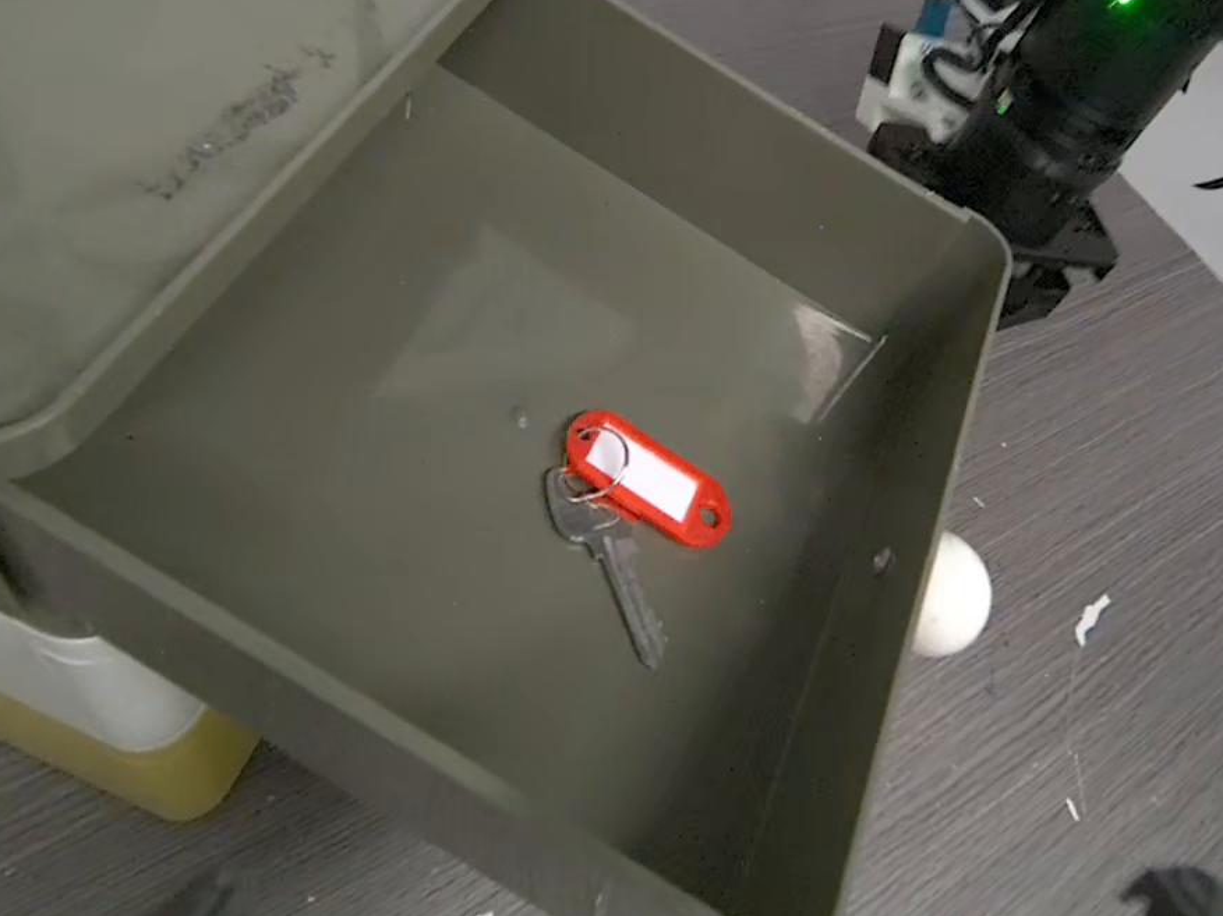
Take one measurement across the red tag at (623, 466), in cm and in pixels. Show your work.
Physical size ≈ 4.9 cm
Edge pixels: (568, 430), (726, 533)
Apparent size = sqrt((726 - 568)^2 + (533 - 430)^2) = 189 px
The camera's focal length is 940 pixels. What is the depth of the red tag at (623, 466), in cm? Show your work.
Depth = focal length * physical size / apparent size = 940 * 4.9 / 189 = 24.4 cm
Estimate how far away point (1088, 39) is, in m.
0.311
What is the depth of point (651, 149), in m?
0.291
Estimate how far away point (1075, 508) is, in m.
0.489
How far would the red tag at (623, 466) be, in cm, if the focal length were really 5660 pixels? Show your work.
Depth = focal length * physical size / apparent size = 5660 * 4.9 / 189 = 146.7 cm
